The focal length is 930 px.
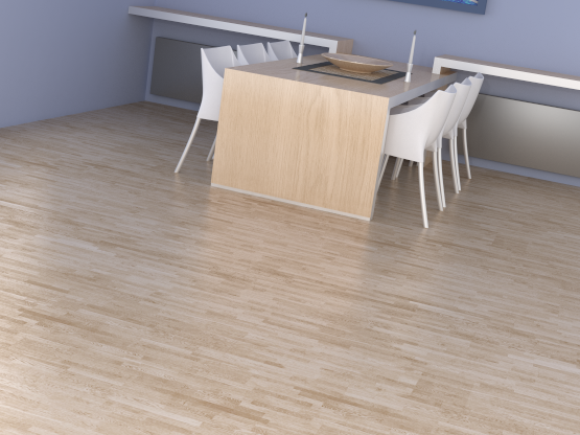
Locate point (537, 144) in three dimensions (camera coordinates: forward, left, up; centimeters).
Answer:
(711, -192, 56)

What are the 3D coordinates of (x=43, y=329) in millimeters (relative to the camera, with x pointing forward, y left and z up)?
(3305, 864, -391)

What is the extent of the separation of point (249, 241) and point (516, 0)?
3.55 meters

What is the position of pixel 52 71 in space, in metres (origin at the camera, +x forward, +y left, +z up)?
(6.78, 1.74, 1.07)

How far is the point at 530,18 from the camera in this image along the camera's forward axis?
23.0 feet

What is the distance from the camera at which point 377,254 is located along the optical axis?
4.71 meters

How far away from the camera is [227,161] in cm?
553

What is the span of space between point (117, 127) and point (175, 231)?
8.32ft

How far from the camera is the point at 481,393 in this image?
3.28 metres

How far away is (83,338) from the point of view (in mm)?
3283

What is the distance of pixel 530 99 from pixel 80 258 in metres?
4.28

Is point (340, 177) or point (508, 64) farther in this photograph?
point (508, 64)

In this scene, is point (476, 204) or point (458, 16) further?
point (458, 16)

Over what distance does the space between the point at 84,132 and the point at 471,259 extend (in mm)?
3089

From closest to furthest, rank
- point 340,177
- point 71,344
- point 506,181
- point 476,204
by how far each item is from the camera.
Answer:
point 71,344 < point 340,177 < point 476,204 < point 506,181

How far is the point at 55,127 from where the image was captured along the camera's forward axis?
6.63 meters

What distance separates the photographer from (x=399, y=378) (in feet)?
10.9

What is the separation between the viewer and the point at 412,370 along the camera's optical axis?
134 inches

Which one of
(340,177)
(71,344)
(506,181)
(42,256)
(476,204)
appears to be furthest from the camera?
(506,181)

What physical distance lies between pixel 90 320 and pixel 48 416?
2.38 ft

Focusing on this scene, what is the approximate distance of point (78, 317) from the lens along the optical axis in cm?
345

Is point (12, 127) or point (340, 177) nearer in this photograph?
point (340, 177)

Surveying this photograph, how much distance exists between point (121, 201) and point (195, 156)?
1.38m
